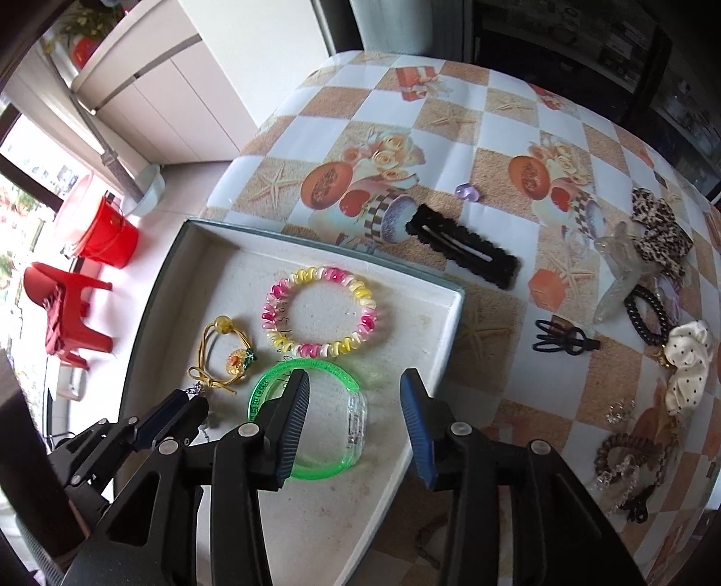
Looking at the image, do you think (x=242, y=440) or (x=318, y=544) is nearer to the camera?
(x=242, y=440)

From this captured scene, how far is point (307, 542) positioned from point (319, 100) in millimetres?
414

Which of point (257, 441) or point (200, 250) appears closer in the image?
point (257, 441)

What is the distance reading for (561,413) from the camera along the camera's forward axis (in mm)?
136

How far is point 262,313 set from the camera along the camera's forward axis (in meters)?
0.178

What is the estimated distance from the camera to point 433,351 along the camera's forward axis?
0.164 m

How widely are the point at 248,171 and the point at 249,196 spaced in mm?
34

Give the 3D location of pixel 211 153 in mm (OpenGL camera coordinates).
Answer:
(-595, 649, -922)

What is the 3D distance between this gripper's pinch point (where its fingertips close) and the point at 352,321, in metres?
0.053

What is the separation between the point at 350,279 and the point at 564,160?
239 millimetres

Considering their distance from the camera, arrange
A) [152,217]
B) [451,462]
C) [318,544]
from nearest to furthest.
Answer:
[451,462], [318,544], [152,217]

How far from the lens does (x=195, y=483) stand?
0.213 feet

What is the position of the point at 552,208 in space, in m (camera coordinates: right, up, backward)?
(0.161, 0.080, -0.172)

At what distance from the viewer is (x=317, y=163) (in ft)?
0.724

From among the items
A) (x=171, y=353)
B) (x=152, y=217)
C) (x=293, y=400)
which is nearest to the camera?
(x=293, y=400)

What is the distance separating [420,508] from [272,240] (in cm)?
20.0

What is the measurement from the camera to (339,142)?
224mm

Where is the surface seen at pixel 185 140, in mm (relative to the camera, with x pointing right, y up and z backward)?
(-707, 704, -851)

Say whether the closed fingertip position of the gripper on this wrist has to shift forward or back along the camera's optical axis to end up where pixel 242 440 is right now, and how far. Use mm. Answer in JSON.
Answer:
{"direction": "back", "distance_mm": 58}

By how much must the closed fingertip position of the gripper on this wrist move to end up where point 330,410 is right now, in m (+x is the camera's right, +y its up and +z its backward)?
(-0.015, -0.027, -0.034)

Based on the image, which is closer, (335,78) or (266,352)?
(266,352)

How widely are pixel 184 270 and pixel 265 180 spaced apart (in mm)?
108

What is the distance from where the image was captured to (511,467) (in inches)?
2.50

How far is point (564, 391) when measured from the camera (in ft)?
0.457

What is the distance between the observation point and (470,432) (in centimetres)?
7.5

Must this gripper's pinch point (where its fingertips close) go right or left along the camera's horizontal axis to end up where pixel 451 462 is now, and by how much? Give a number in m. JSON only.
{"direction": "right", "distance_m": 0.027}

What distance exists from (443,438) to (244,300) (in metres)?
0.165
